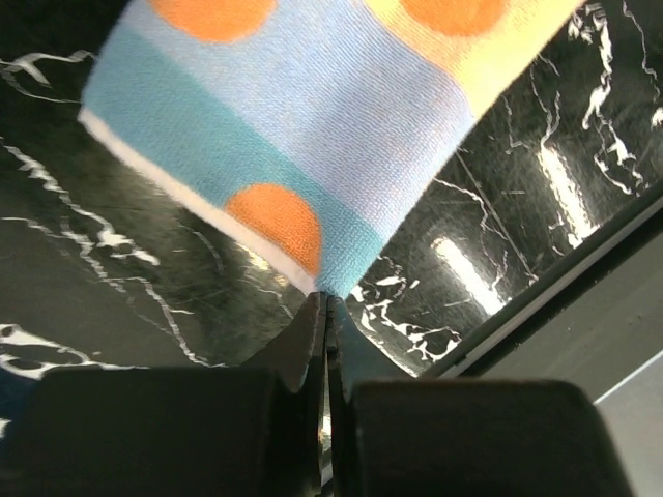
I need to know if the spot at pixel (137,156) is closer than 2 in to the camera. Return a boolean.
False
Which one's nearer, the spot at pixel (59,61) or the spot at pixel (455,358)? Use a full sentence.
Looking at the spot at pixel (59,61) and the spot at pixel (455,358), the camera sits closer to the spot at pixel (59,61).
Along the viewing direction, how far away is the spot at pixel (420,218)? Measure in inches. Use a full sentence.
From the viewpoint of this photo, the spot at pixel (420,218) is 8.4 in away.
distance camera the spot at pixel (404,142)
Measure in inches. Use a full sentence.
The spot at pixel (404,142) lies at roughly 6.3 in from the camera.
